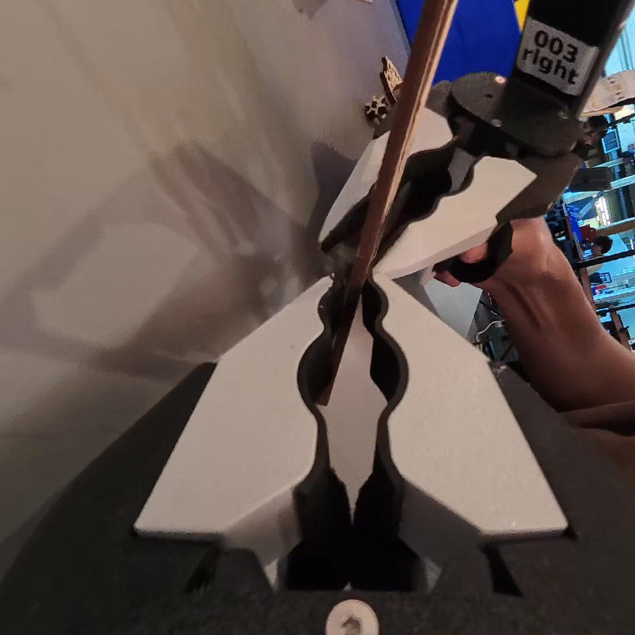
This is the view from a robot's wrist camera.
depth separation point (117, 555) to point (478, 107) (cm): 15.8
closest to lens, point (312, 29) or point (151, 567): point (151, 567)
dist point (478, 107) to point (174, 308) (cm): 18.6
lens-to-point (557, 489) distance (cm): 6.6
